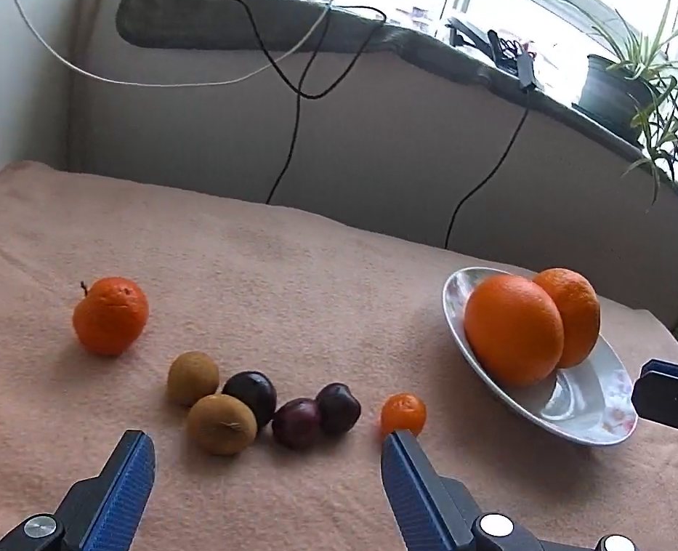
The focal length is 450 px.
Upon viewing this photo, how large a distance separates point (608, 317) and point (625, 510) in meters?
0.302

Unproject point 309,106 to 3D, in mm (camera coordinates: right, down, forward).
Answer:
(-28, -192, 483)

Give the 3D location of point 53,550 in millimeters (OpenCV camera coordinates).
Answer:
(-51, 50, 57)

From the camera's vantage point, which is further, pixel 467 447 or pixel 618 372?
pixel 618 372

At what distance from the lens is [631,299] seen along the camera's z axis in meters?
0.720

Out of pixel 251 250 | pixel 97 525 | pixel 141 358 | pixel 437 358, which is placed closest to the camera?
pixel 97 525

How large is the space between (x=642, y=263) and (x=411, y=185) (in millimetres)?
491

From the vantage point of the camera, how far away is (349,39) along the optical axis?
45.0 centimetres

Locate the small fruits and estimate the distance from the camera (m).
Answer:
(263, 410), 0.200 m

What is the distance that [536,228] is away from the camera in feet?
1.997

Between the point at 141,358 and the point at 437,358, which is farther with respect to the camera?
the point at 437,358

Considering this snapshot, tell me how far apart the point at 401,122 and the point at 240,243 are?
0.917ft

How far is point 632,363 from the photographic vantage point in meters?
0.400

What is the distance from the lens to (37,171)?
13.08 inches

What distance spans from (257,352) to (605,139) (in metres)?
0.594

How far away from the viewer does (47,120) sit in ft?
1.298

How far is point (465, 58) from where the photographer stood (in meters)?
0.483

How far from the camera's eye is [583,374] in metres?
0.320

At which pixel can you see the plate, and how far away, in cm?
[578, 412], 28.3 cm
